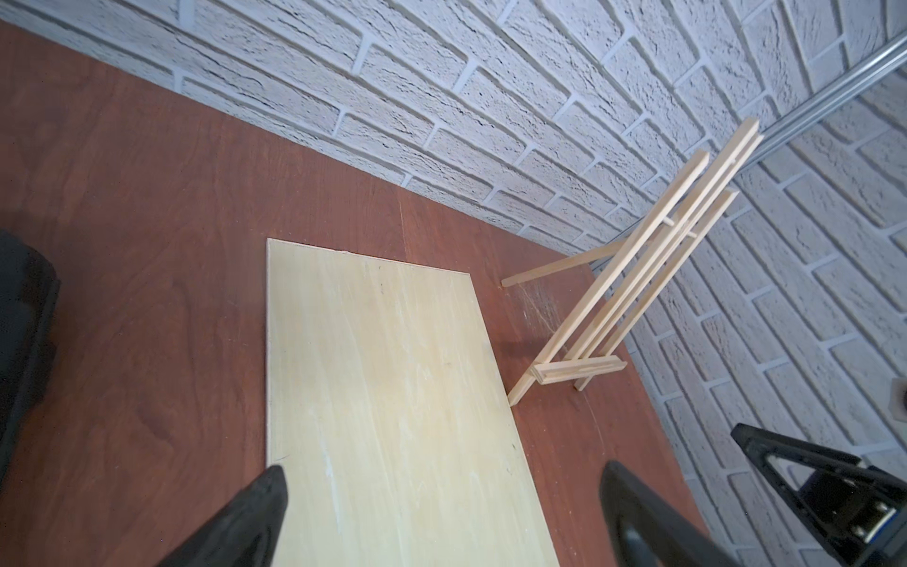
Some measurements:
The forward distance from the fingertips along the approach axis to the large plywood board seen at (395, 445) is 16 cm.
The left-right offset of the large plywood board with respect to the end effector is 5 cm to the left.
